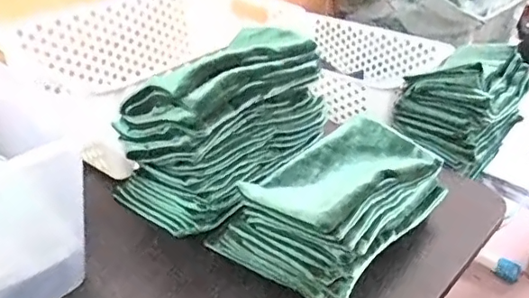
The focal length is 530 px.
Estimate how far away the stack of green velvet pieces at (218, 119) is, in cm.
50.4
